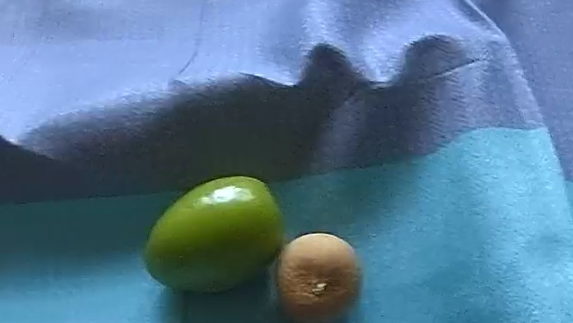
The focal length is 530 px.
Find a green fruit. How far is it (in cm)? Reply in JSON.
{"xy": [224, 232], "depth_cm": 15.4}
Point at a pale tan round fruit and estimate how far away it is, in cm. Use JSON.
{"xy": [319, 266], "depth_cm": 15.0}
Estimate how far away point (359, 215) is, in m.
0.171
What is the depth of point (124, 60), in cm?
22.1
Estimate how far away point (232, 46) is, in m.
0.202
